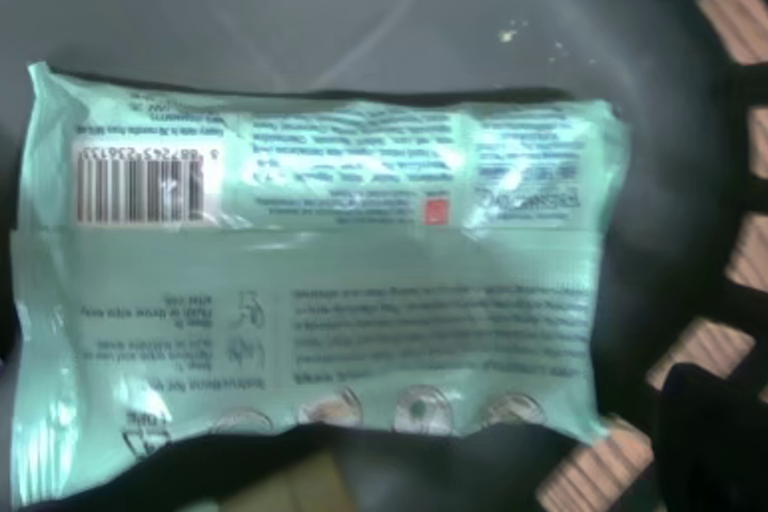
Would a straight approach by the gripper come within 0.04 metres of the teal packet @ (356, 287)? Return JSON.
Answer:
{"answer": true}
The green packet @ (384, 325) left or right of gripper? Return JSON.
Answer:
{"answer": "right"}
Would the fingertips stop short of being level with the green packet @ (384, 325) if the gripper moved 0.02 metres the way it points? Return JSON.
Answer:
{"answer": true}
